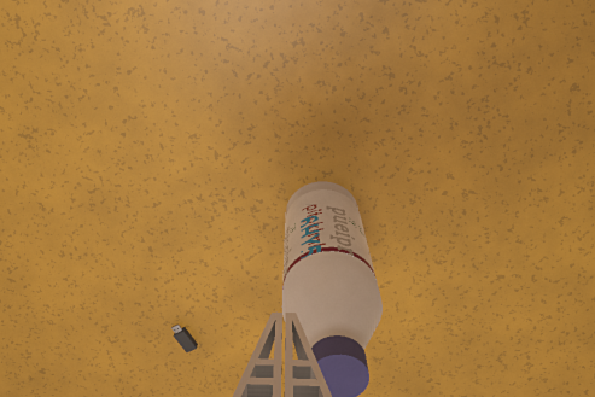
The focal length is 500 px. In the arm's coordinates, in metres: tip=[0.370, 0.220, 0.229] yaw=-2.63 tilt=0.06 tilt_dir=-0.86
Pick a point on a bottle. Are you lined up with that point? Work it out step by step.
Bottle: pixel (331, 284)
Going straight down, the gripper lands at: (291, 83)
Gap right in the picture: about 0.025 m
Gap up in the picture: about -0.084 m
Picture right, in the arm's axes = (cos(yaw), sin(yaw)) = (cos(-2.63), sin(-2.63)) = (-0.872, -0.490)
Picture up, in the arm's axes = (-sin(yaw), cos(yaw)) = (0.490, -0.872)
Move = gap right * picture right + gap up * picture up = 0.025 * (-0.872, -0.490) + (-0.084) * (0.490, -0.872) = (-0.063, 0.061) m
Target = tip + move = (0.370, 0.220) + (-0.063, 0.061) = (0.307, 0.281) m
Distance to move = sqrt((-0.063)^2 + 0.061^2) = 0.088 m
Lined up (within 0.02 m)? 0.088 >= 0.02, so no
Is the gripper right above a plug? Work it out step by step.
Plug: pixel (184, 338)
Going straight down, the gripper lands at: (291, 83)
Gap right in the picture: about -0.093 m
Gap up in the picture: about -0.236 m
Picture right, in the arm's axes = (cos(yaw), sin(yaw)) = (cos(-2.63), sin(-2.63)) = (-0.872, -0.490)
Picture up, in the arm's axes = (-sin(yaw), cos(yaw)) = (0.490, -0.872)
Move = gap right * picture right + gap up * picture up = -0.093 * (-0.872, -0.490) + (-0.236) * (0.490, -0.872) = (-0.035, 0.251) m
Target = tip + move = (0.370, 0.220) + (-0.035, 0.251) = (0.335, 0.471) m
Distance to move = sqrt((-0.035)^2 + 0.251^2) = 0.253 m
Lined up (within 0.02 m)? 0.253 >= 0.02, so no
